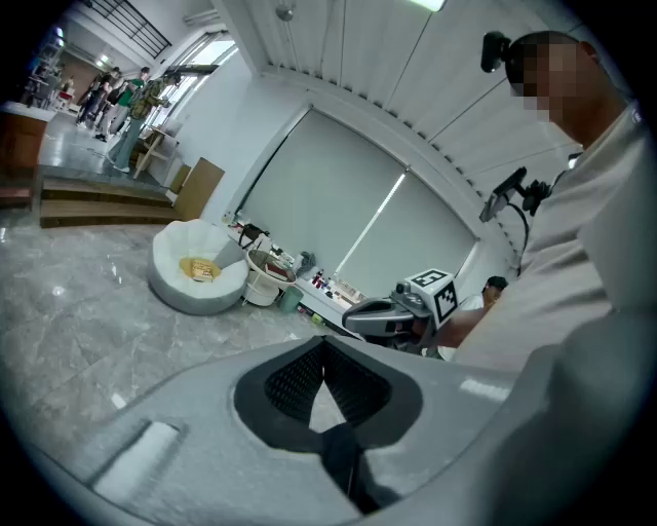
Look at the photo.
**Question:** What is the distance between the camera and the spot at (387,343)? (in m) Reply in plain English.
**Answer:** The spot at (387,343) appears at a camera distance of 0.236 metres.

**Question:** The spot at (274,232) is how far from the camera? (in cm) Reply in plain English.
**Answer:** The spot at (274,232) has a depth from the camera of 216.5 centimetres.

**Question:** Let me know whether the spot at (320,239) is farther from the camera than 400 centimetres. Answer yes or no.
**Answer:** No

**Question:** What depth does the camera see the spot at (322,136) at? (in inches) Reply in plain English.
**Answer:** In this image, the depth of the spot at (322,136) is roughly 77.4 inches.

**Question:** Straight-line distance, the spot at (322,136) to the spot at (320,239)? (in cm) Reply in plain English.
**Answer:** As the crow flies, the spot at (322,136) to the spot at (320,239) is 160.8 centimetres.

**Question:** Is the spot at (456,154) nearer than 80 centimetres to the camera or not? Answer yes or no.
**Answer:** No

